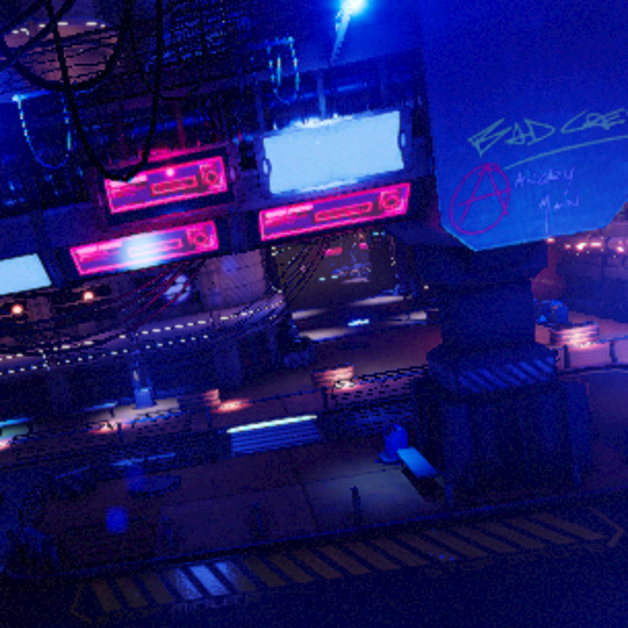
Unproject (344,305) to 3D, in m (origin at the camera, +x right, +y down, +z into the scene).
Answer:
(2.28, -0.42, 64.07)

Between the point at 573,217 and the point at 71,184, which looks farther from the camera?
the point at 573,217

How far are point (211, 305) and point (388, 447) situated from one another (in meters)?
16.6

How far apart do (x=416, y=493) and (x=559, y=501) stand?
12.6 ft

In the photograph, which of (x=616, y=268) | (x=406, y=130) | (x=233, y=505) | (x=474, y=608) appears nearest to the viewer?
(x=474, y=608)

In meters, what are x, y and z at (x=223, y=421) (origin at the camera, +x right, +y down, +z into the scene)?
(-4.58, 5.34, 31.65)

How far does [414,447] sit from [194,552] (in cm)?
983

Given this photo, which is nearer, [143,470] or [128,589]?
[128,589]

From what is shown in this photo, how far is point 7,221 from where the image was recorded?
52.4 feet

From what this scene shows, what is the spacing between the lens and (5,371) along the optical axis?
1399 inches

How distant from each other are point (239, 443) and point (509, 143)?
1669 cm

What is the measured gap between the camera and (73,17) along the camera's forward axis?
1453 inches

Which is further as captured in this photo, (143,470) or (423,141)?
(143,470)

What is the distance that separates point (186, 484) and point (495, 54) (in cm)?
1666

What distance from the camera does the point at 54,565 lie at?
18172mm

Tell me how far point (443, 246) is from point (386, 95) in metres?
4.74

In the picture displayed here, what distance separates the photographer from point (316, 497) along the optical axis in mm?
21638

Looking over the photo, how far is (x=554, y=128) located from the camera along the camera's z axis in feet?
57.9

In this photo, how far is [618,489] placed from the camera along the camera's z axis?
66.2 feet

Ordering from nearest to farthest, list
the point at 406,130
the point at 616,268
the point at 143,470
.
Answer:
the point at 406,130 < the point at 143,470 < the point at 616,268

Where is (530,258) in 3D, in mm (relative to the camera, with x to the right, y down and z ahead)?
(5964, -1448, 21064)

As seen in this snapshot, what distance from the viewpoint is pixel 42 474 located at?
90.4 ft

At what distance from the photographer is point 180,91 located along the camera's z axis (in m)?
16.2
